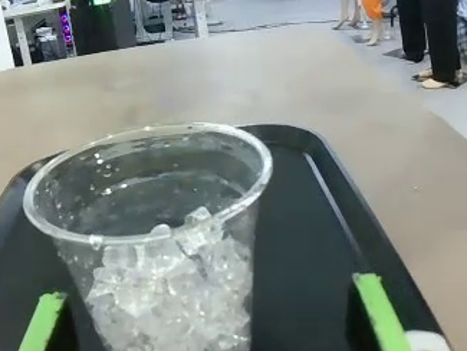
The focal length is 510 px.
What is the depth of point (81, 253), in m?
0.16
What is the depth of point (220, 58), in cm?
73.9
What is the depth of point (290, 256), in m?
0.30
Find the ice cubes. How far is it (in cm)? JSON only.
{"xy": [170, 322], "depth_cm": 17.9}
